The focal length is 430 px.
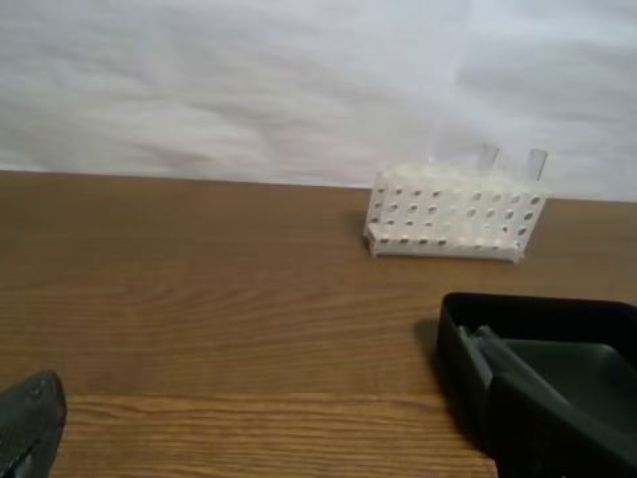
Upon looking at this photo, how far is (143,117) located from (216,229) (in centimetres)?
20.1

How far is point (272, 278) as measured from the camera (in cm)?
43.2

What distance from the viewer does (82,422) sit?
26.4 cm

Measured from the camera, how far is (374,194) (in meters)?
0.49

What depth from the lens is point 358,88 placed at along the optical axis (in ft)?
1.92

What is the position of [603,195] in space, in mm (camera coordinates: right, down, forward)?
(451, -69, 736)

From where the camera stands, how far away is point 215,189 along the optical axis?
59.4cm

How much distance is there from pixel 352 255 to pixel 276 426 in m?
0.24

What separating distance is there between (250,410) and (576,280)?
0.40m

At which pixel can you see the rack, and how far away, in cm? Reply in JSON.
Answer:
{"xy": [455, 213], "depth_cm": 48.8}

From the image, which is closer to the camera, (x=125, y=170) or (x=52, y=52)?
(x=52, y=52)

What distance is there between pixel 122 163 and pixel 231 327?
14.03 inches

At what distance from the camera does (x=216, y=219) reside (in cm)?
52.1

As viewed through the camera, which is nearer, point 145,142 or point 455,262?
point 455,262

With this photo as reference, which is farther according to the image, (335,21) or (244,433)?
(335,21)

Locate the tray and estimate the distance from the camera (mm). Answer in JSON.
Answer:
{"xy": [546, 308], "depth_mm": 387}

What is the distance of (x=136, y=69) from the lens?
20.86 inches

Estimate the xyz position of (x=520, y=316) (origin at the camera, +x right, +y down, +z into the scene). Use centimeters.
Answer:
(17.2, 6.7, 38.8)

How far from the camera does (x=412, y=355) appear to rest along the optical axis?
1.205 ft
